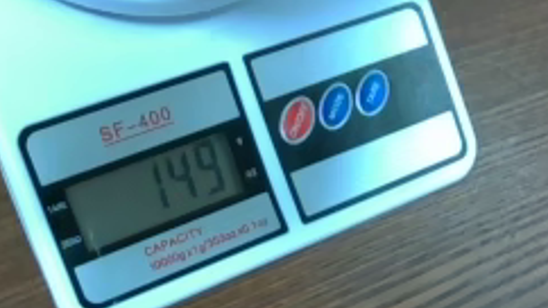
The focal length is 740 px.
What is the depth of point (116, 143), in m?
0.213
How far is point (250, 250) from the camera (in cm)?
22.5
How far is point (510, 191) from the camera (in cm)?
27.0
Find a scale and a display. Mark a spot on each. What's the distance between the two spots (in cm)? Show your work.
Scale: pixel (223, 109), depth ≈ 22.3 cm
Display: pixel (182, 180), depth ≈ 21.9 cm
Gap across the image ≈ 2.5 cm
Depth gap = 22.3 - 21.9 = 0.4 cm
Distance = √(gap across the image² + depth gap²) = √(2.5² + 0.4²) = 2.5 cm
